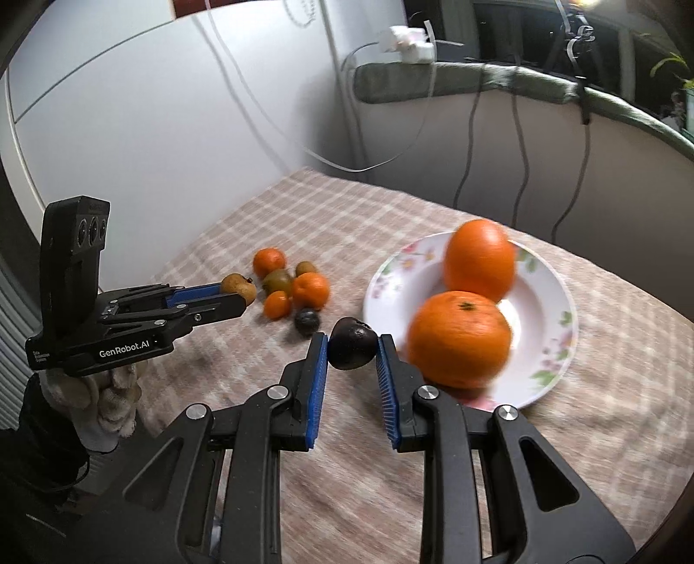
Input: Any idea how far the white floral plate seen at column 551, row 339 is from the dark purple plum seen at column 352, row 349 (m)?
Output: The distance is about 0.165 meters.
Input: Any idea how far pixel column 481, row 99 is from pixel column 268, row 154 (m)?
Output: The distance is about 0.397 meters.
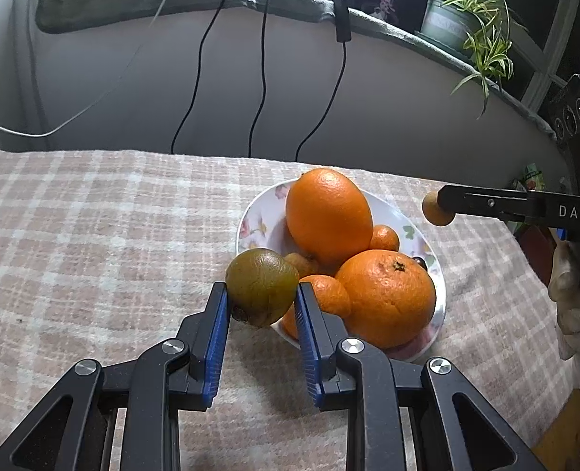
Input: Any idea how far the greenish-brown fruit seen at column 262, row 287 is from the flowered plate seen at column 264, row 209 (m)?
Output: The distance is about 0.126 meters.
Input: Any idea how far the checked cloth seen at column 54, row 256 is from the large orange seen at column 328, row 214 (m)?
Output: The distance is about 0.211 meters.
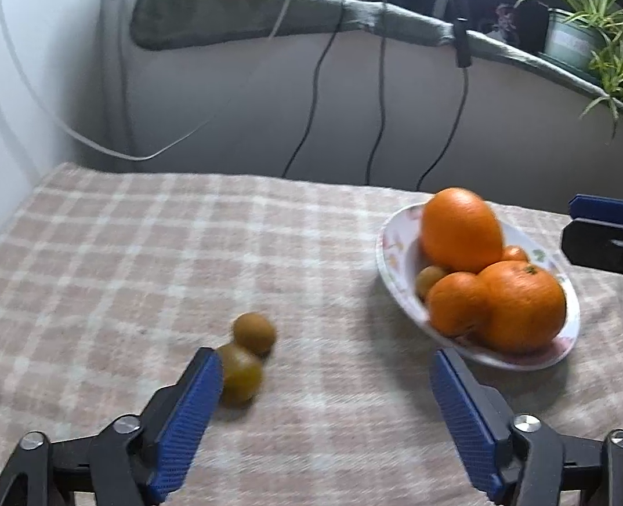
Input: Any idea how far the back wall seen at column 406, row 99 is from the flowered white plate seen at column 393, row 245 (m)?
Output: The distance is about 0.285 meters.
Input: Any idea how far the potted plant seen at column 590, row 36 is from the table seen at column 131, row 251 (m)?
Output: The distance is about 0.723 meters.
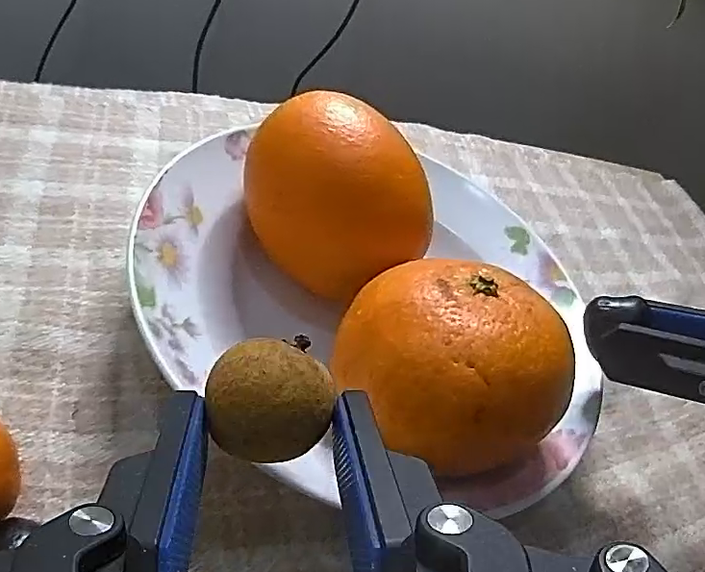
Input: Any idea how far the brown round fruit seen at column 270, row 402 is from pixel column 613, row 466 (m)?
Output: The distance is about 0.179 meters.
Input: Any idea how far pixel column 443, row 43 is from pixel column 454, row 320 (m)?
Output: The distance is about 0.388 meters.
